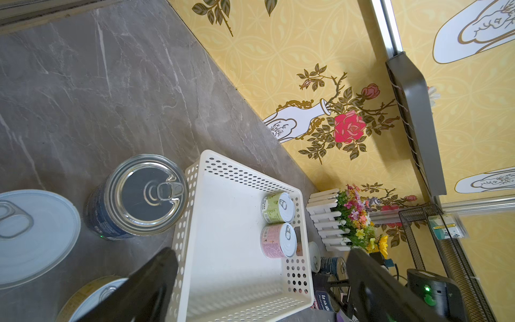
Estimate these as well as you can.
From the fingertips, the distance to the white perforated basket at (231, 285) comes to 33.4 cm.
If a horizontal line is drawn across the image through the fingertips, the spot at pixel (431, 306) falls below it.
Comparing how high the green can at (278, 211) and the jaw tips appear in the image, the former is higher.
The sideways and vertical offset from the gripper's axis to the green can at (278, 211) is 4.9 cm right and 24.0 cm down.
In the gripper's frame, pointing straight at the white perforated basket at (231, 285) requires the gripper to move down.
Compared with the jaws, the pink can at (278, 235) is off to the right.
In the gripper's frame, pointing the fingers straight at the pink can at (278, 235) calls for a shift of 4.7 cm right and 27.0 cm down.
